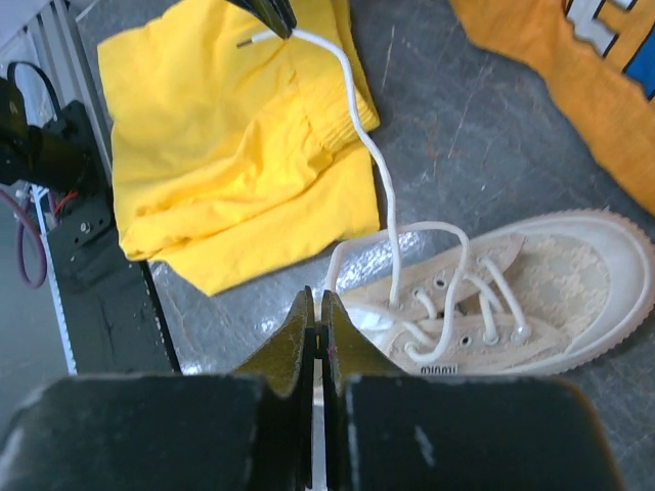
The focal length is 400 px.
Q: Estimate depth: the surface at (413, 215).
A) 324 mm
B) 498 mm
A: A
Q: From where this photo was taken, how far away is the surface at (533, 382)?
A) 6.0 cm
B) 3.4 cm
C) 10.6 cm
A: B
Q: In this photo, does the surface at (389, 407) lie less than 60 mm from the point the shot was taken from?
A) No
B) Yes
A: B
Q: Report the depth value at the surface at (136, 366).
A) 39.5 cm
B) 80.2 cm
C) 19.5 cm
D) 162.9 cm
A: A
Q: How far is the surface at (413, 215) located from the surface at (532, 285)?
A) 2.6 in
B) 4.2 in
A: B
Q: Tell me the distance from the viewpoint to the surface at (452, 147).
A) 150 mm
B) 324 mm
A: B
